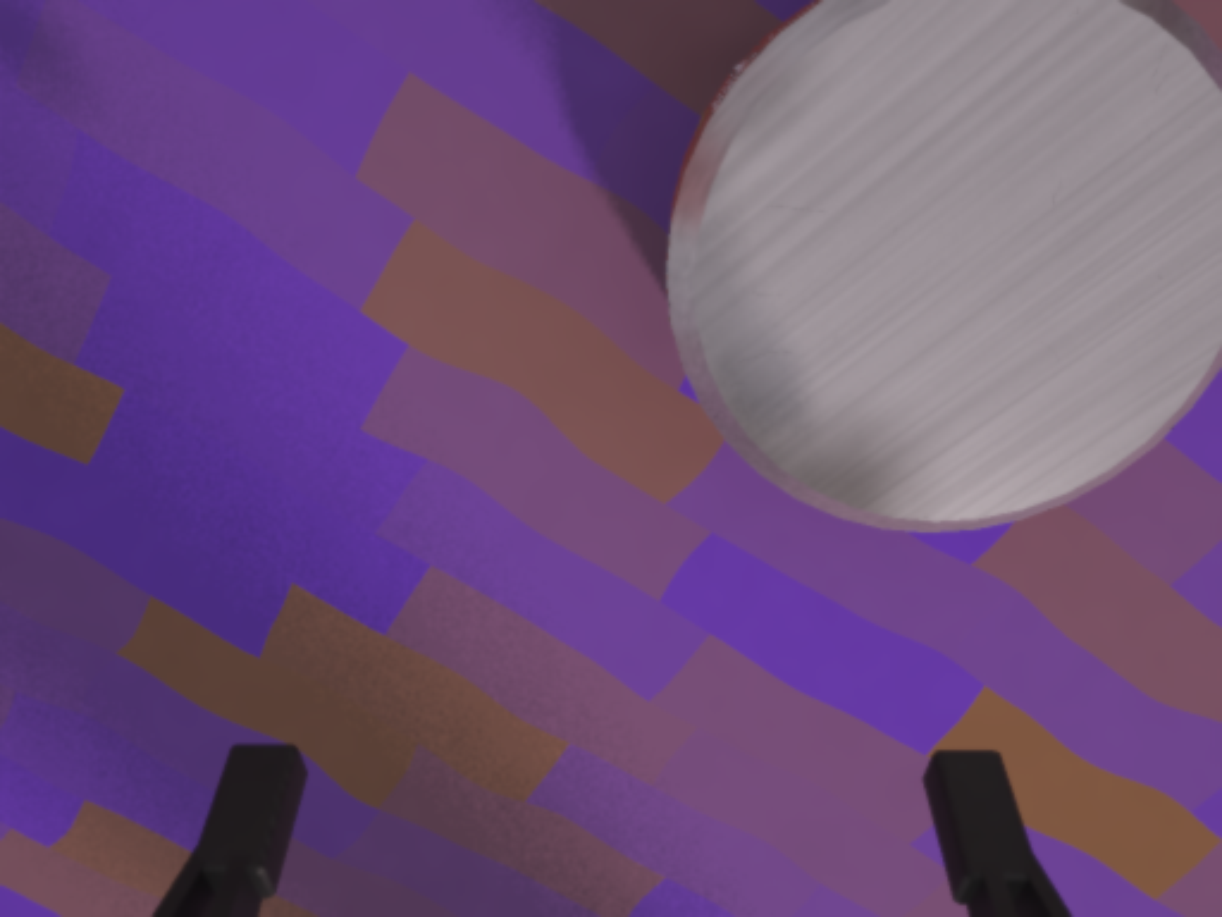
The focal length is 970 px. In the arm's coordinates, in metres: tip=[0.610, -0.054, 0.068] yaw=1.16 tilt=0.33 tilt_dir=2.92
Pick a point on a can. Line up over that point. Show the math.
Can: pixel (953, 251)
Spot straight below the gripper: (639, 516)
Gap right in the image ≈ 0.044 m
Gap up in the image ≈ 0.061 m
Image right, in the arm's axes = (cos(yaw), sin(yaw)) = (cos(1.16), sin(1.16)) = (0.399, 0.917)
Image up, in the arm's axes = (-sin(yaw), cos(yaw)) = (-0.917, 0.399)
Move = gap right * image right + gap up * image up = 0.044 * (0.399, 0.917) + 0.061 * (-0.917, 0.399) = (-0.038, 0.065) m
Goal = tip + move = (0.610, -0.054) + (-0.038, 0.065) = (0.572, 0.011) m
Distance to move = sqrt((-0.038)^2 + 0.065^2) = 0.075 m
Lined up to begin with (within 0.02 m)? 0.075 >= 0.02, so no
